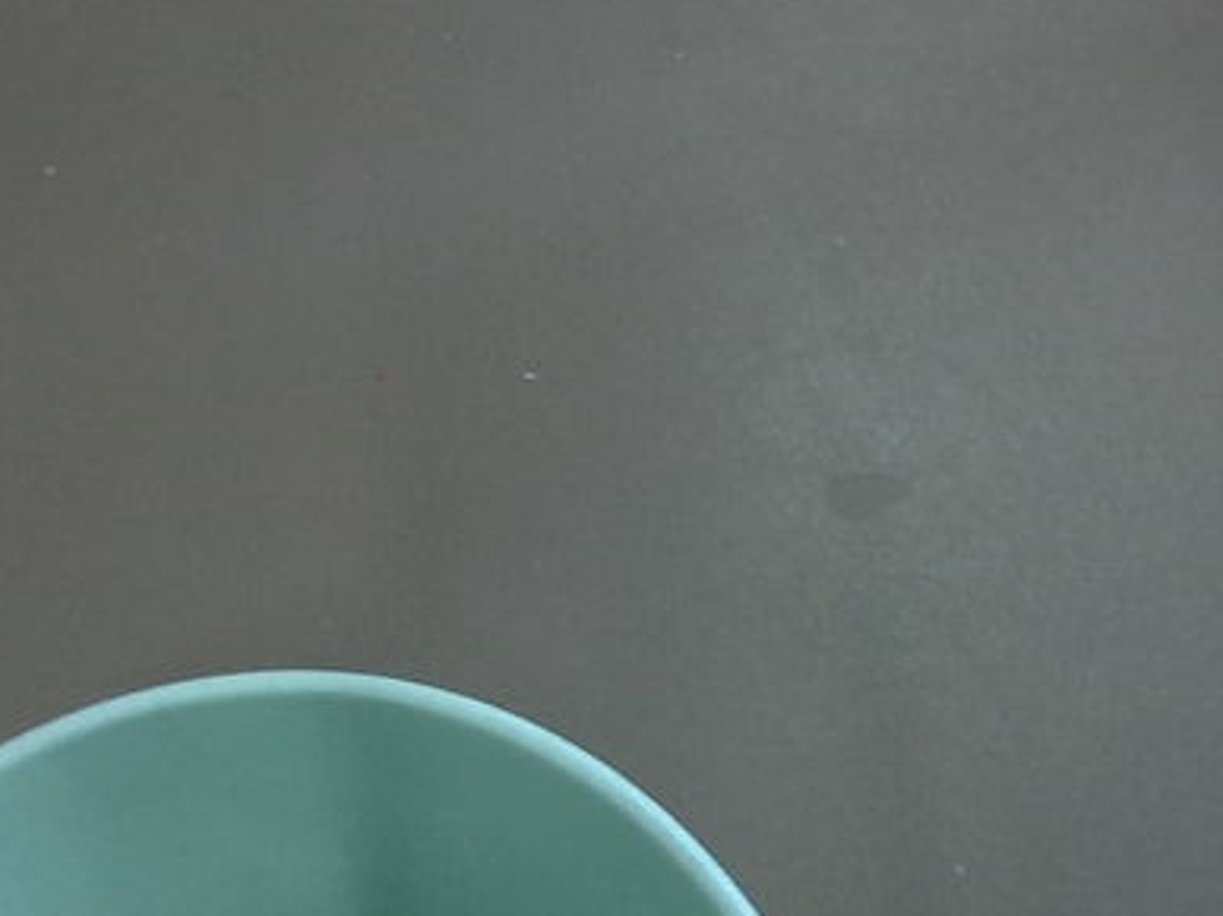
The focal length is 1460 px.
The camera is 20.6 cm above the table.
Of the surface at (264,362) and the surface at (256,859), the surface at (256,859) is higher.
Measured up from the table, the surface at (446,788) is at 4.6 cm.
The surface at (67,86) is 0.0 cm above the table.
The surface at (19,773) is 5.3 cm above the table.
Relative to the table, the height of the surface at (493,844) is 4.0 cm.
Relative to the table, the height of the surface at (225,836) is 3.7 cm.
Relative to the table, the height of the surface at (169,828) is 4.0 cm.
